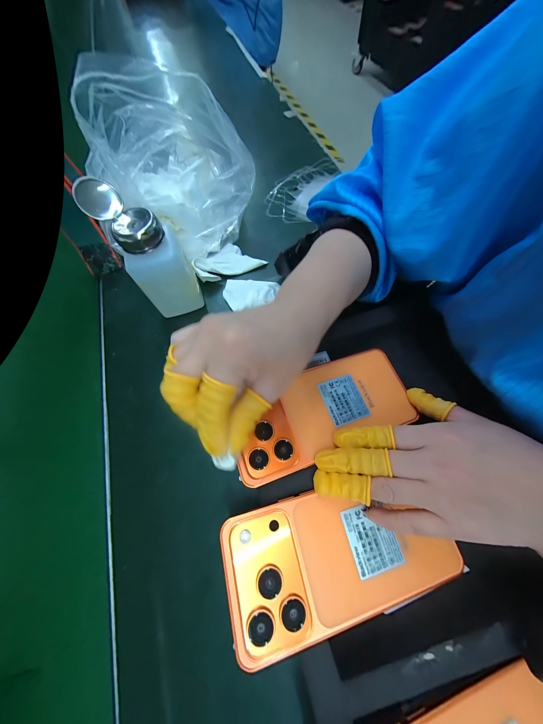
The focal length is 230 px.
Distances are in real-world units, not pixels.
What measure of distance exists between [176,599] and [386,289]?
1.085 ft

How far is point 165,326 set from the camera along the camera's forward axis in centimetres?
27.4

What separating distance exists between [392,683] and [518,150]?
311 millimetres

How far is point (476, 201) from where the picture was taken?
0.140 meters

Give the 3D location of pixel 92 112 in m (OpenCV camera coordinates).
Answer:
(-0.169, -0.235, 0.215)

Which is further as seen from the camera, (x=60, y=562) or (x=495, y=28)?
(x=60, y=562)

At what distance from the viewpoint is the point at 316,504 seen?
168 mm

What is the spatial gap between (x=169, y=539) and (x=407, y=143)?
361mm

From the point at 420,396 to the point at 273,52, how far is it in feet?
5.591

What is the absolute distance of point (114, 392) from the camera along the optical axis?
0.252m

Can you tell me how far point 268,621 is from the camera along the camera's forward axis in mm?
138

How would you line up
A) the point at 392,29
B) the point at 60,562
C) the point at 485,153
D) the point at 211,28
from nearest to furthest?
the point at 485,153, the point at 60,562, the point at 211,28, the point at 392,29

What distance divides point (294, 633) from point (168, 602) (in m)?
0.114

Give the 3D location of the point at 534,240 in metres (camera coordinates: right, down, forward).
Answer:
(0.133, -0.061, 0.115)

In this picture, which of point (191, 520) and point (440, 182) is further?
point (191, 520)

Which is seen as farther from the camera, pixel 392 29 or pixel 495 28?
pixel 392 29

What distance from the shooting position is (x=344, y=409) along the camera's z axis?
198 millimetres

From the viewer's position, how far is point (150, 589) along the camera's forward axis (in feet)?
0.619

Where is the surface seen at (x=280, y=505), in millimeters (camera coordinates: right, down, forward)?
(6, 104, 166)

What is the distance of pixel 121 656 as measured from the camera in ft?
0.570

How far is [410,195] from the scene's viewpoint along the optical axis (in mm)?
172

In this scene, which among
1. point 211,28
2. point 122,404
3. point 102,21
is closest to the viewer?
point 122,404

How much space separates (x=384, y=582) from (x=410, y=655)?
1.38 inches
